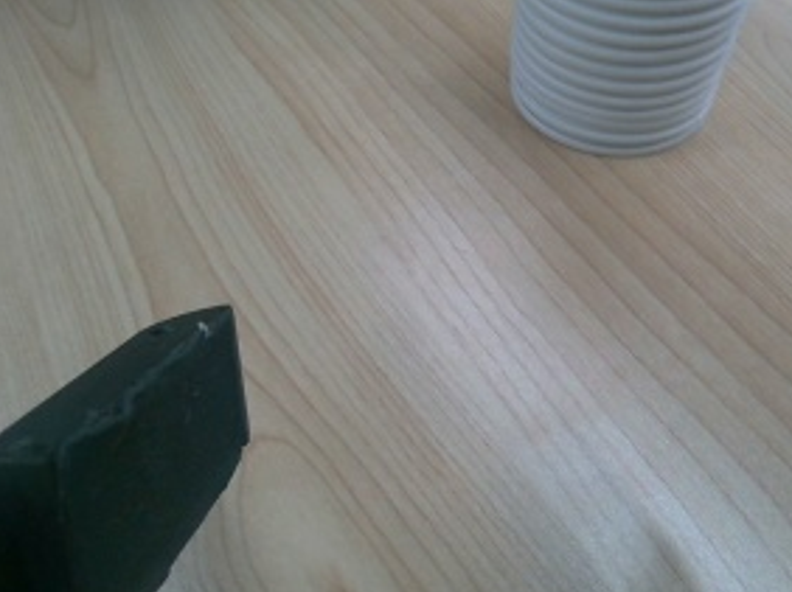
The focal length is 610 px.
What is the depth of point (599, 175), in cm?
20.0
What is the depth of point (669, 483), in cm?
14.4
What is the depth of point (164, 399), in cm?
6.8
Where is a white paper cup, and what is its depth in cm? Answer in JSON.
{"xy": [627, 15], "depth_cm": 16.3}
